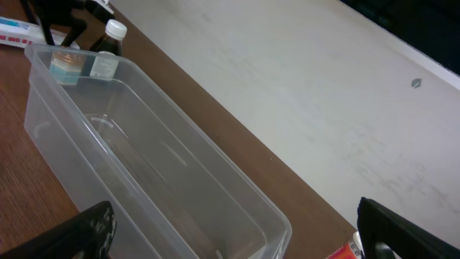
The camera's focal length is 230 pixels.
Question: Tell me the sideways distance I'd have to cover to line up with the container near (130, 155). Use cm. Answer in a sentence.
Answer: With respect to the gripper tips, the lateral displacement of the container near (130, 155) is 14.2 cm to the left.

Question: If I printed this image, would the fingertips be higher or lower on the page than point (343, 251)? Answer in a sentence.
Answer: In the image, the fingertips appear higher than point (343, 251).

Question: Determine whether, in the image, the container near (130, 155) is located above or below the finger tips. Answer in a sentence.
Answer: The container near (130, 155) appears above the finger tips in the image.

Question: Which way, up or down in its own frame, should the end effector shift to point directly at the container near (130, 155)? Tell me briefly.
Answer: It's down in the gripper's frame.

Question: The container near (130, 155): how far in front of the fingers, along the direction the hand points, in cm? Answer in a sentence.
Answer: The gripper's remaining advance to be level with the container near (130, 155) is 21.6 cm.

